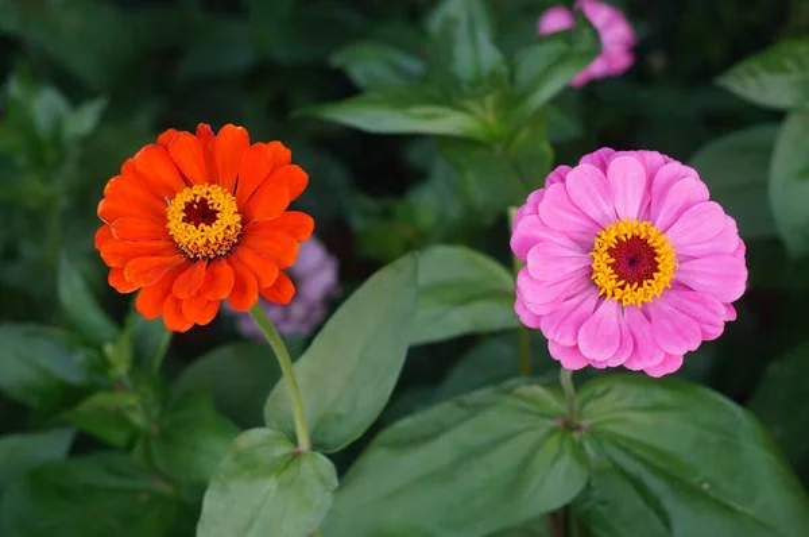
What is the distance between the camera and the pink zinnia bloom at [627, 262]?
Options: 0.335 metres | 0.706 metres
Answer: 0.335 metres
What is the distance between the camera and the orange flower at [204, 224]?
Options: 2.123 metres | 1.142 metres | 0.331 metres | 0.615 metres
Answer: 0.331 metres
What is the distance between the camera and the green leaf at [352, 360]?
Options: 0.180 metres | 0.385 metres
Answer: 0.385 metres
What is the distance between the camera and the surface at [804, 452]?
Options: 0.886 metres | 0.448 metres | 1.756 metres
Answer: 0.448 metres
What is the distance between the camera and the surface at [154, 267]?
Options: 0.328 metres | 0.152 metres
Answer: 0.328 metres
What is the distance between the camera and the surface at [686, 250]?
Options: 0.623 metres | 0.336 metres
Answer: 0.336 metres
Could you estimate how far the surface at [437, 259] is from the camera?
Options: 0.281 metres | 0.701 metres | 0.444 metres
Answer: 0.444 metres
